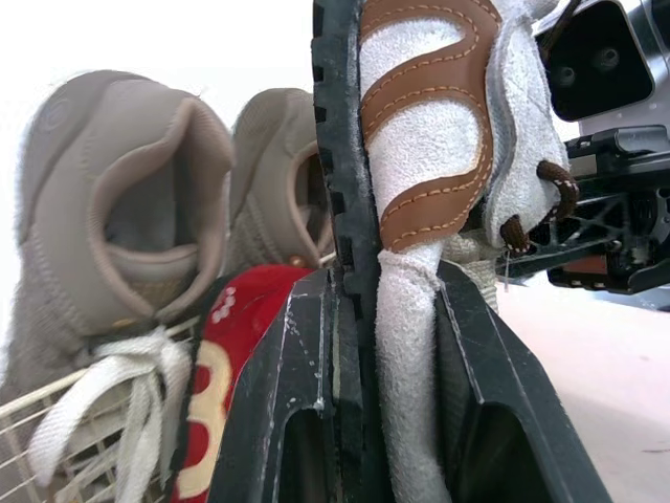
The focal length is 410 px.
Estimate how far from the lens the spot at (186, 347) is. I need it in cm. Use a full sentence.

The spot at (186, 347) has a depth from the camera of 17.7 centimeters.

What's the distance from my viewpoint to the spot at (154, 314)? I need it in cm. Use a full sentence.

From where the picture was taken, the spot at (154, 314) is about 17.2 centimeters away.

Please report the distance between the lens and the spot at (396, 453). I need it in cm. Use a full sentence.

Relative to the camera, the spot at (396, 453) sits at a depth of 6.9 centimeters.

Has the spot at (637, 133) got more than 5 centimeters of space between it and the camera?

yes

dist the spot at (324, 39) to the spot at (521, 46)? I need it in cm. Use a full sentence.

The segment joining the spot at (324, 39) and the spot at (521, 46) has a length of 4.3 centimeters.

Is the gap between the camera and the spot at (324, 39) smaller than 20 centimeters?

yes

